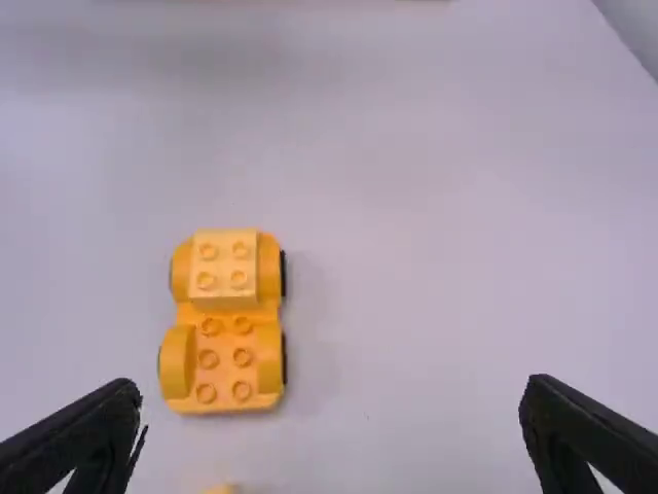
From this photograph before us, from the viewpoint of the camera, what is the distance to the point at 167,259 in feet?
0.79

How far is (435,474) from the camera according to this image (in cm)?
19.6

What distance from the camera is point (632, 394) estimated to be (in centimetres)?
22.3

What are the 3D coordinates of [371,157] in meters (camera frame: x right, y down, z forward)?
(0.030, -0.068, 0.294)

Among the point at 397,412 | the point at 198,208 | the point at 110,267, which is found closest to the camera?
the point at 397,412

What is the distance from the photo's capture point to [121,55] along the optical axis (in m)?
0.33

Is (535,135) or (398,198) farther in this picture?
(535,135)

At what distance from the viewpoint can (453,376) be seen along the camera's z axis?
0.723 ft

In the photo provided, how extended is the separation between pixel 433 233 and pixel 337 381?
115mm

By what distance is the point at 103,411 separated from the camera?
0.08 metres

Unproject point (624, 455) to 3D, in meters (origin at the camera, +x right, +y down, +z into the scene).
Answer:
(0.047, 0.032, 0.063)

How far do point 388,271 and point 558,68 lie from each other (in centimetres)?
27.8

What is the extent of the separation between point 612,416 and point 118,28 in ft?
1.39

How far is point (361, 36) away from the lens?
367 mm

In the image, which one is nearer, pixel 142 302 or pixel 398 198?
pixel 142 302

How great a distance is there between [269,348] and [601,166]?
291mm

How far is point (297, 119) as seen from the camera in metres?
0.31
